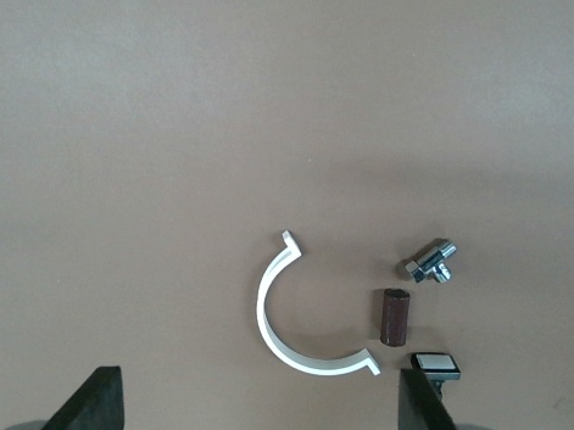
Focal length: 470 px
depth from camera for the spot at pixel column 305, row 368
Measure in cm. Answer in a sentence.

Seen from the camera, the spot at pixel column 305, row 368 lies at a depth of 54.7 centimeters.

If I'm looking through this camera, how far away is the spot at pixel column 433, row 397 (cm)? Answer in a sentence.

The spot at pixel column 433, row 397 lies at roughly 12.9 centimeters from the camera.

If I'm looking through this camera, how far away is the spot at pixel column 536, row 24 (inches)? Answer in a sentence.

Looking through the camera, the spot at pixel column 536, row 24 is about 19.3 inches away.

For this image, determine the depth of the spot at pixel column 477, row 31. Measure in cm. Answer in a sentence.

The range from the camera to the spot at pixel column 477, row 31 is 49.0 centimeters.

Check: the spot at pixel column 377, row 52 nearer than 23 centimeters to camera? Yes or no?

no

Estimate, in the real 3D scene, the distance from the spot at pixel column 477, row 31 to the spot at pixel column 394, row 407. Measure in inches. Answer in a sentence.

A string stretched from the spot at pixel column 477, row 31 to the spot at pixel column 394, row 407 would measure 17.6 inches.

